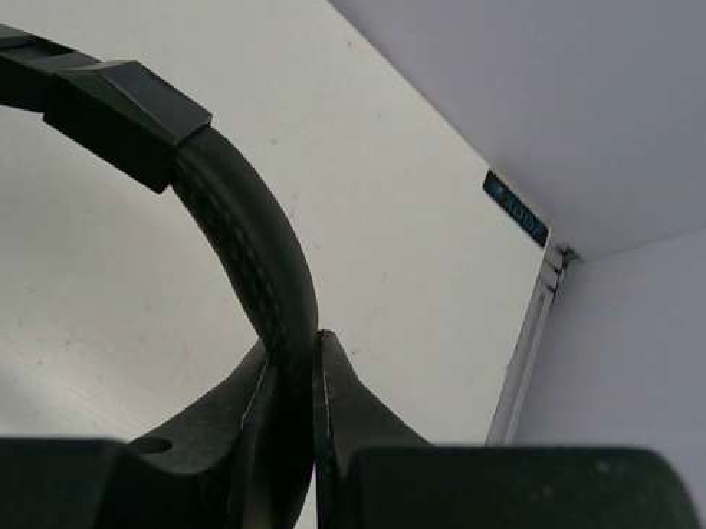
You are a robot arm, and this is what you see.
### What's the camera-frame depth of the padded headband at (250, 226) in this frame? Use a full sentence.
Along the camera's viewing axis, the padded headband at (250, 226) is 10.4 centimeters out.

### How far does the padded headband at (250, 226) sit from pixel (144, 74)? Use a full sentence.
distance from pixel (144, 74) to the padded headband at (250, 226) is roughly 3.6 centimeters

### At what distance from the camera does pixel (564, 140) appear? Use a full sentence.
From the lens, pixel (564, 140) is about 59.6 centimeters away.

